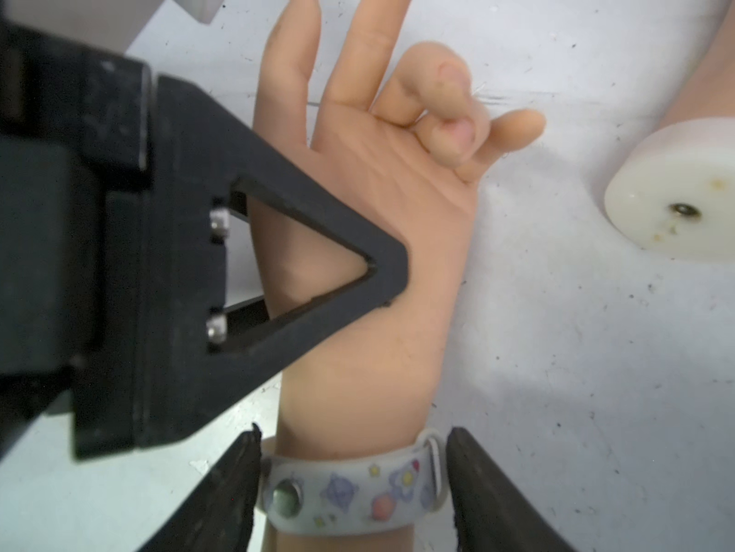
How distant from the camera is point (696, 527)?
119mm

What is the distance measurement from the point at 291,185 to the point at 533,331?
0.382ft

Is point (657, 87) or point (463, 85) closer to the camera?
point (463, 85)

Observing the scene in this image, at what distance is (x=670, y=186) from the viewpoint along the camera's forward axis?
11.2cm

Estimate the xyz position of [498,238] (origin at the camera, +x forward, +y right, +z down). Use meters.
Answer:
(0.146, 0.060, -0.016)

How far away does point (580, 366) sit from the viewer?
5.21 inches

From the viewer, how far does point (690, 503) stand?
12.1cm

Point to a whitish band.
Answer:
(344,496)

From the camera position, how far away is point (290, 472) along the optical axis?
0.289 feet

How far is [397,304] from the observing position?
106mm

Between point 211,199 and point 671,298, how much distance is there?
17.5 centimetres

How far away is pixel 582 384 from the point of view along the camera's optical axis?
13.1cm

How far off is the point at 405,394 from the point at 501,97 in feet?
0.475

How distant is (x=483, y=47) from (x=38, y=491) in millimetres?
305

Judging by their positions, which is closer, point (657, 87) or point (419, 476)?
point (419, 476)

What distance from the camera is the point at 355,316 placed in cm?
9.2

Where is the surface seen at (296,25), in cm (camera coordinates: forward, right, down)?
(9.6, -2.3, -7.4)

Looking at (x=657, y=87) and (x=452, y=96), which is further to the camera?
(x=657, y=87)
